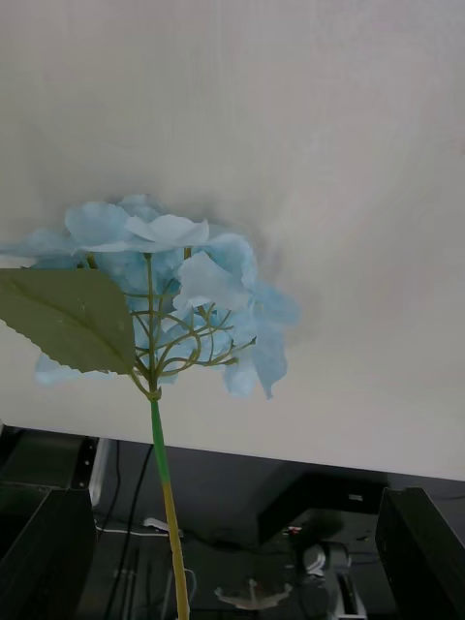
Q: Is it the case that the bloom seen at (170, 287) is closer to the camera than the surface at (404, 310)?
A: yes
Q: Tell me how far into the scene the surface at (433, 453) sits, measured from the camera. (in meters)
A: 0.422 m
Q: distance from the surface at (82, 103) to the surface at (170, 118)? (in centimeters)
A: 4.2 cm
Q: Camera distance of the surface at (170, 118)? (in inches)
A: 7.3 in
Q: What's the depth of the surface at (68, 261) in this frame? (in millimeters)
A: 227 mm
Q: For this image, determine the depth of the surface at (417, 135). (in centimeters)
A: 19.3 cm
